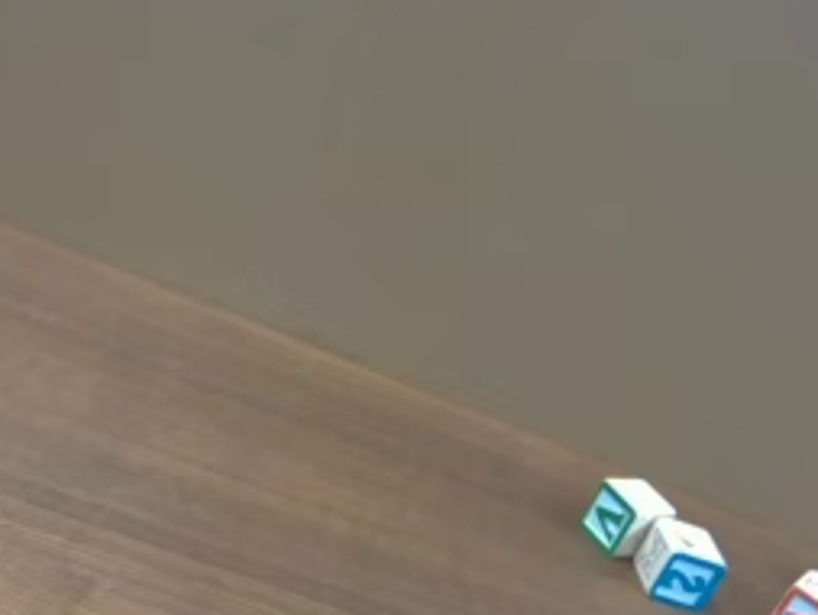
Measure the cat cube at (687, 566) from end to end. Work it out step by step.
True span: about 4.0 cm
Edge pixels: (642, 549), (720, 580)
Apparent span = sqrt((720 - 642)^2 + (580 - 549)^2) = 84 px
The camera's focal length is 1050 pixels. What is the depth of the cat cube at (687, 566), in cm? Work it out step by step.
Depth = focal length * true span / apparent span = 1050 * 4.0 / 84 = 50.0 cm
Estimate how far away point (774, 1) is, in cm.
52.0
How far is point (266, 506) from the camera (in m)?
0.465
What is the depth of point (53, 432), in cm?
45.4
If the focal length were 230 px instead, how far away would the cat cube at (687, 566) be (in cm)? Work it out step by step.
Depth = focal length * true span / apparent span = 230 * 4.0 / 84 = 11.0 cm
